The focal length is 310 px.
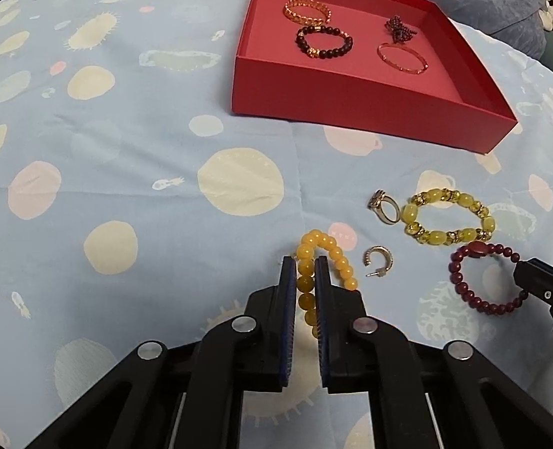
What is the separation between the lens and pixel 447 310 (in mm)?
170

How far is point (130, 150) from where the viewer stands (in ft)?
0.611

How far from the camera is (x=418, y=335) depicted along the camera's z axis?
6.36 inches

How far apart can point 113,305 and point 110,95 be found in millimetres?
161

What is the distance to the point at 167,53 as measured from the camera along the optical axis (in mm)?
233

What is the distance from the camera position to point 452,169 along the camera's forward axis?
222 millimetres

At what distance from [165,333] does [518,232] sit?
0.275 m

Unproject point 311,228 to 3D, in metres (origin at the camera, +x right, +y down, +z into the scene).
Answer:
(0.021, 0.003, 0.183)

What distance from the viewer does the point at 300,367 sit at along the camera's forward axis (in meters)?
0.148

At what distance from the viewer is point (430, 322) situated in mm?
166

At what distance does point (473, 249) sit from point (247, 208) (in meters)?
0.160

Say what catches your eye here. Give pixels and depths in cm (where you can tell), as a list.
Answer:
- light blue spotted cloth [104,160]: 18.0 cm
- orange bead bracelet [306,267]

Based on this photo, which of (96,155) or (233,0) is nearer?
(96,155)

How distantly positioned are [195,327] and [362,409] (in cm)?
9.8

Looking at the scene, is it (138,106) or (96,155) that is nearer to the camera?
(96,155)

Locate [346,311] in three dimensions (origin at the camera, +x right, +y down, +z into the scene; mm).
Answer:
(20, 26, 86)

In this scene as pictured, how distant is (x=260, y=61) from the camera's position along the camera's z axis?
0.168 metres

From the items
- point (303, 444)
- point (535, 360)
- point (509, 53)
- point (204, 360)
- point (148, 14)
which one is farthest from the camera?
point (509, 53)
